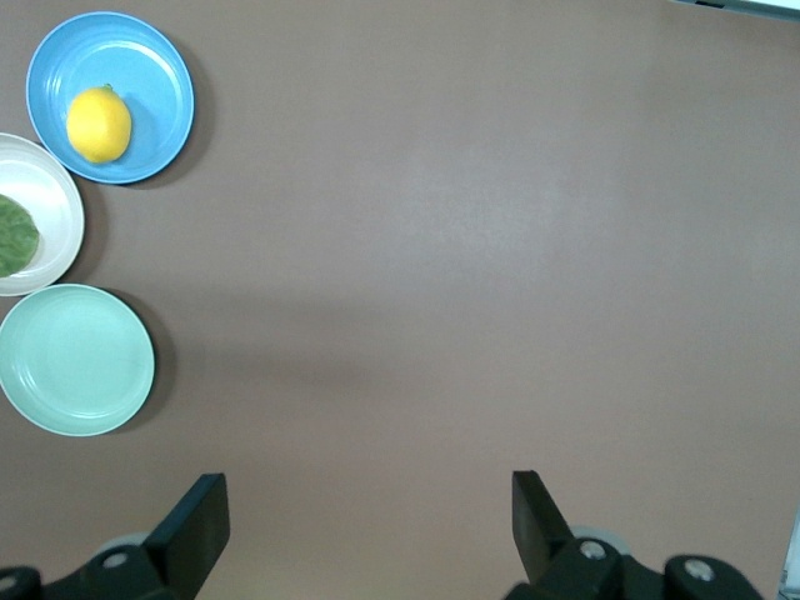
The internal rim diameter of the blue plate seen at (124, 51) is 18.8 centimetres.
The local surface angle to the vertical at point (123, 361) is 89°.
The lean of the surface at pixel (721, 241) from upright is 90°.
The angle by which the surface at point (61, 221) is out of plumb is 86°.
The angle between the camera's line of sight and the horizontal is 84°.
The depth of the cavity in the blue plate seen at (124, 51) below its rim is 1.4 centimetres.
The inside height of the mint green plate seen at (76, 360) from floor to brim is 1.5 centimetres.
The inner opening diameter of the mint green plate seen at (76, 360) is 18.3 centimetres.
